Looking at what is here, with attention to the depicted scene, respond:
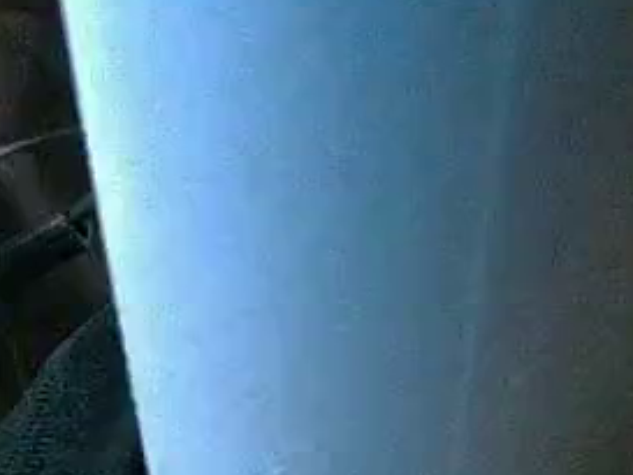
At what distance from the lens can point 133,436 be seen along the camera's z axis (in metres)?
0.075

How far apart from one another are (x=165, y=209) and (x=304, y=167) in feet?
0.035

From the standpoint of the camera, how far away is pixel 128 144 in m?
0.057

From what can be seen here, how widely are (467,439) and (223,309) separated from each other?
0.018 metres

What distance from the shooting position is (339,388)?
58 millimetres

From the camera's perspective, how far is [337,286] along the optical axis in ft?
0.178

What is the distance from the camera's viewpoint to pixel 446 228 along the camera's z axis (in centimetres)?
5.2

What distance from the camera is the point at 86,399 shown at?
77mm

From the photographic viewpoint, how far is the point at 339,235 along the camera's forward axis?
5.3 cm

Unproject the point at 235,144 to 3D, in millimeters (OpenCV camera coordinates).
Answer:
(-5, -5, 52)

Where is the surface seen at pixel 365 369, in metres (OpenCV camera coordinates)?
(0.003, 0.008, 0.057)

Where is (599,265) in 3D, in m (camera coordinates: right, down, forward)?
(0.017, 0.002, 0.055)

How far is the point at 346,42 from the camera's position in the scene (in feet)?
0.154

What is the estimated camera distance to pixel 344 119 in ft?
0.162

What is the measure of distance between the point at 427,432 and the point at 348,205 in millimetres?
17
